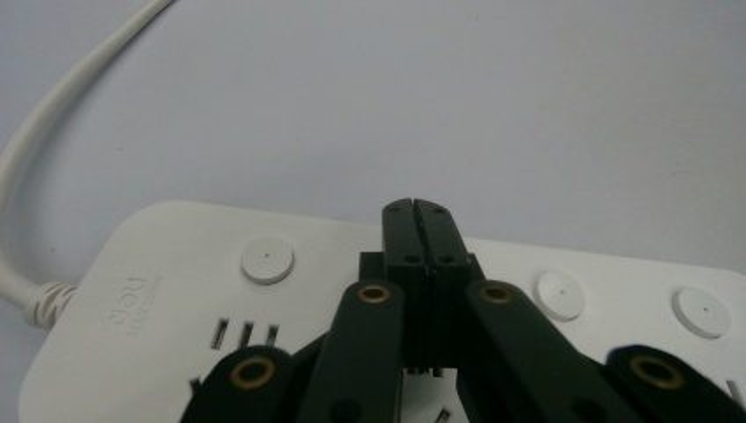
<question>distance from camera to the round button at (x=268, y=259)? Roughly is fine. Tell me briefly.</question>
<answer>From the lens, the round button at (x=268, y=259) is about 11 centimetres away.</answer>
